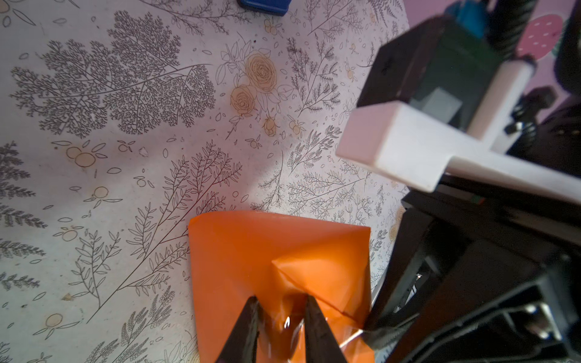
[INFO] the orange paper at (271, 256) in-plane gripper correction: 4 millimetres to the left, 22 millimetres up
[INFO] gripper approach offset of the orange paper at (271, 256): 8 millimetres
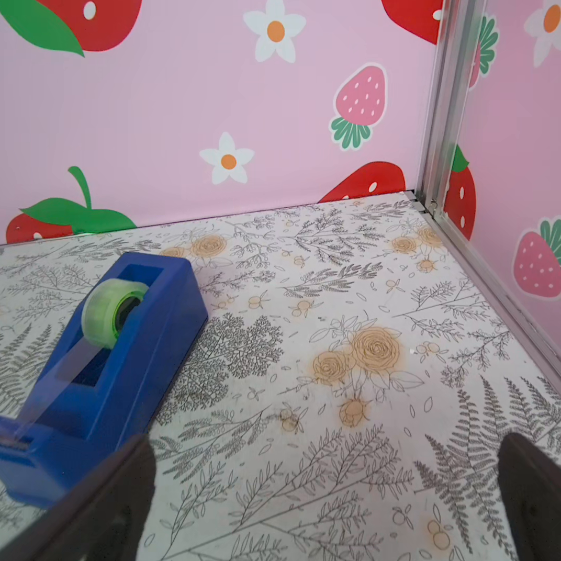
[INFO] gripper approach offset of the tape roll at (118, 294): 135 millimetres
